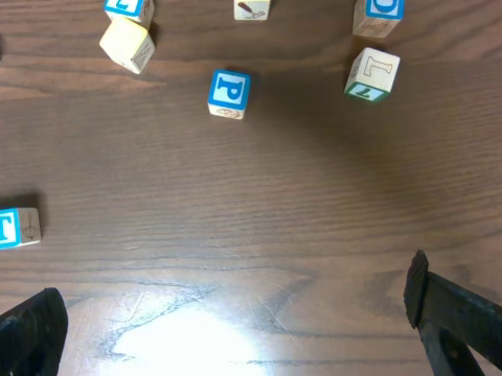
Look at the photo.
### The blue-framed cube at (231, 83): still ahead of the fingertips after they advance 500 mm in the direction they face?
no

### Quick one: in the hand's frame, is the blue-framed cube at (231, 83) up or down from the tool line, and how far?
34 mm up

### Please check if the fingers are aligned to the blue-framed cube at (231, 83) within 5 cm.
yes

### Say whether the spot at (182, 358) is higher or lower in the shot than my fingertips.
lower

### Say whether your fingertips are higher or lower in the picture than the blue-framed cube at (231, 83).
lower

